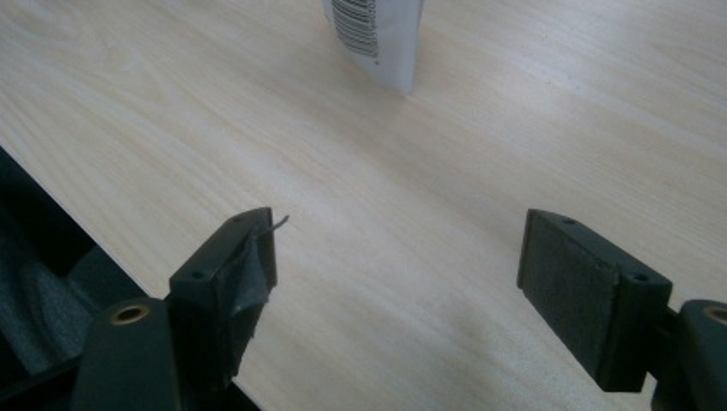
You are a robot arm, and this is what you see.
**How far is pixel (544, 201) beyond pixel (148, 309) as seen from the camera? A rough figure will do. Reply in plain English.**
8 centimetres.

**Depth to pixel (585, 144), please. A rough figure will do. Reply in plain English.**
Around 16 centimetres.

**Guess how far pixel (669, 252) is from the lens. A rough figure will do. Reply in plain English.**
I'd say 13 centimetres.

